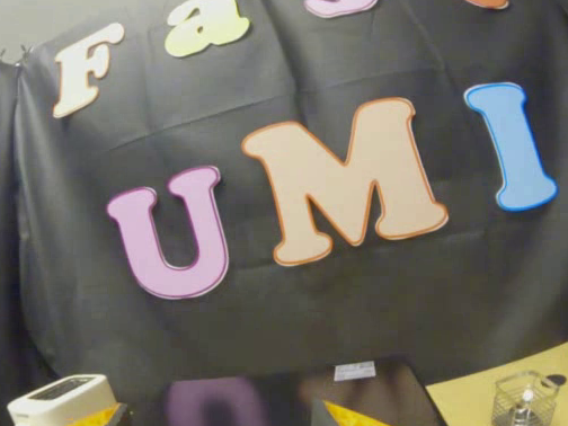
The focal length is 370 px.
Report the depth value at the point at (260, 291). I need it in cm.
About 72.9 centimetres
Report the depth value at the point at (411, 141). I need it in cm.
About 69.6 centimetres
Report the depth value at the point at (301, 242). I need it in cm.
About 71.9 centimetres
Report the depth value at the point at (378, 46). I need it in cm.
About 72.6 centimetres
Report the depth value at the point at (71, 382). I need it in cm.
About 55.6 centimetres
Report the depth value at the point at (475, 364). I need it in cm.
About 64.8 centimetres
